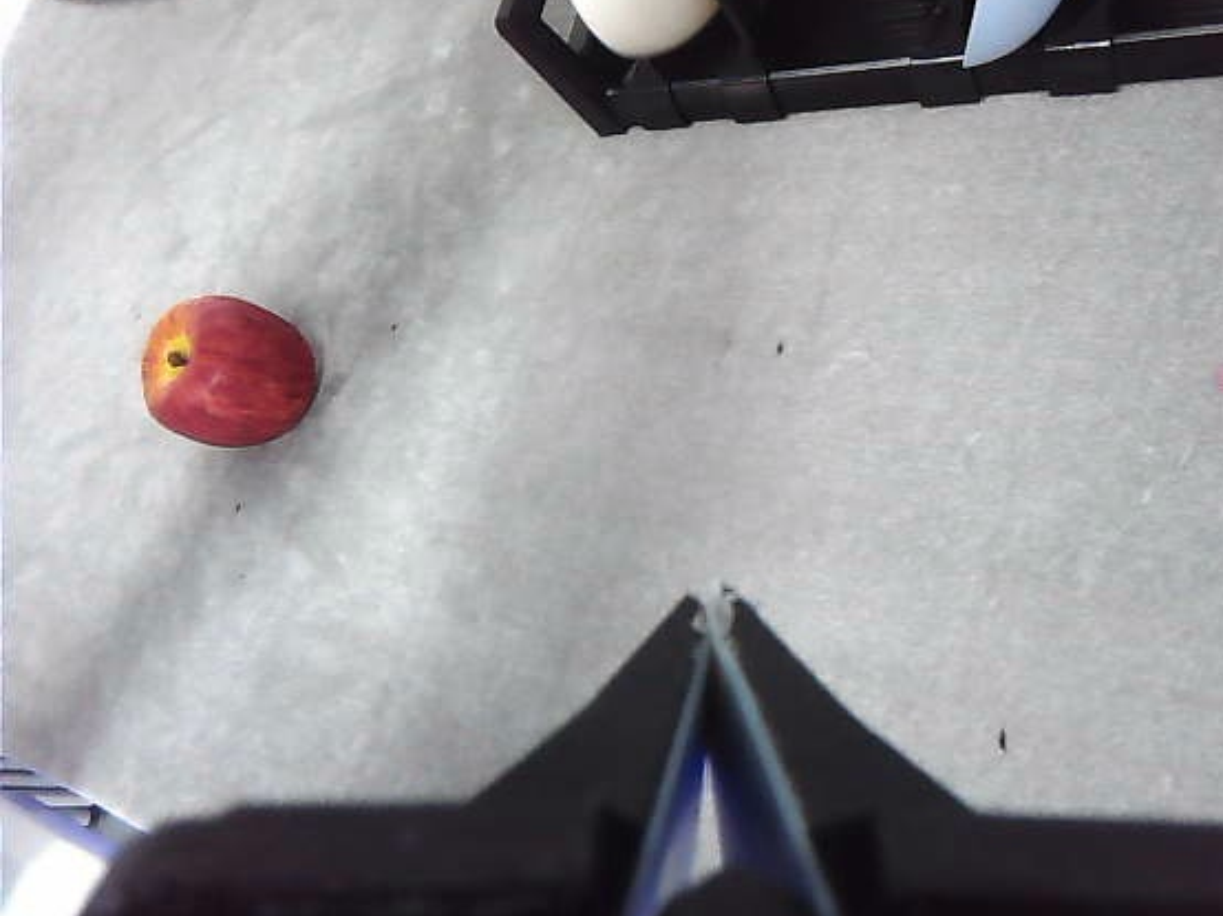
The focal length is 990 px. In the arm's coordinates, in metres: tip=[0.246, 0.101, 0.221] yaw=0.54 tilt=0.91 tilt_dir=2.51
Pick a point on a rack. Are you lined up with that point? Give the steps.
Rack: at (661, 91)
Spot straight below the gripper: (1022, 776)
Error right in the picture: about -0.113 m
Error up in the picture: about 0.281 m
Picture right, in the arm's axes = (cos(yaw), sin(yaw)) = (cos(0.54), sin(0.54)) = (0.858, 0.514)
Picture up, in the arm's axes = (-sin(yaw), cos(yaw)) = (-0.514, 0.858)
Move = error right * picture right + error up * picture up = -0.113 * (0.858, 0.514) + 0.281 * (-0.514, 0.858) = (-0.241, 0.183) m
Goal = tip + move = (0.246, 0.101) + (-0.241, 0.183) = (0.005, 0.284) m
Distance to move = sqrt((-0.241)^2 + 0.183^2) = 0.303 m
Lined up (within 0.02 m)? 0.303 >= 0.02, so no
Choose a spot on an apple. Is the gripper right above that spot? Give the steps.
Apple: at (228, 371)
Spot straight below the gripper: (1022, 776)
Error right in the picture: about -0.326 m
Error up in the picture: about 0.181 m
Picture right, in the arm's axes = (cos(yaw), sin(yaw)) = (cos(0.54), sin(0.54)) = (0.858, 0.514)
Picture up, in the arm's axes = (-sin(yaw), cos(yaw)) = (-0.514, 0.858)
Move = error right * picture right + error up * picture up = -0.326 * (0.858, 0.514) + 0.181 * (-0.514, 0.858) = (-0.373, -0.012) m
Goal = tip + move = (0.246, 0.101) + (-0.373, -0.012) = (-0.127, 0.089) m
Distance to move = sqrt((-0.373)^2 + (-0.012)^2) = 0.373 m
Lined up (within 0.02 m)? 0.373 >= 0.02, so no
